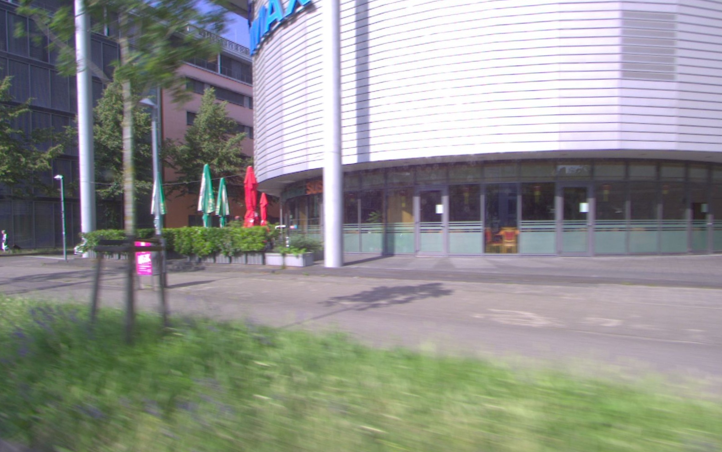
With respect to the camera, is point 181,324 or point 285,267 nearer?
point 181,324

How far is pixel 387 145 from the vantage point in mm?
15600

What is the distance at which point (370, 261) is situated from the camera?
15.5m

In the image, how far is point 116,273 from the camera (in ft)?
52.6

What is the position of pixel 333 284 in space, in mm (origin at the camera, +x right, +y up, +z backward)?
(-672, -1410, -11286)

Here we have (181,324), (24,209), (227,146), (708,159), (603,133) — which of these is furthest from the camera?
(227,146)

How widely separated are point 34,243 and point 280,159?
1111 inches

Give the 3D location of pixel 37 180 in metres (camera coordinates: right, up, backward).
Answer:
(-23.02, 3.10, -33.60)

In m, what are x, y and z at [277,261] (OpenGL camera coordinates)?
(-2.86, -1.16, -15.56)

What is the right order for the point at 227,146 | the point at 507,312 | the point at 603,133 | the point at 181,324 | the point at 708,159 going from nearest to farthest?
the point at 181,324 → the point at 507,312 → the point at 603,133 → the point at 708,159 → the point at 227,146

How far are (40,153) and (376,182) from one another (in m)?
26.3

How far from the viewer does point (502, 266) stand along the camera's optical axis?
1315cm

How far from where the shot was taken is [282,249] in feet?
50.4

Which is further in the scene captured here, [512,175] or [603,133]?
[512,175]

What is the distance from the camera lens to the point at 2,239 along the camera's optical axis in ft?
117

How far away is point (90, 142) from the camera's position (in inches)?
939

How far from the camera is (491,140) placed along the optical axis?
14.1 meters

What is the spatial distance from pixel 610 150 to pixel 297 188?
13395 millimetres

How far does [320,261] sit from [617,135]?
34.7 feet

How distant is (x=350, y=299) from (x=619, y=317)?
15.8ft

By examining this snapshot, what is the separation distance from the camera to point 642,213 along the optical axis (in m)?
21.2

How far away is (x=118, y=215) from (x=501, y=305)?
38.6 meters

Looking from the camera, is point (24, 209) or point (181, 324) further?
point (24, 209)
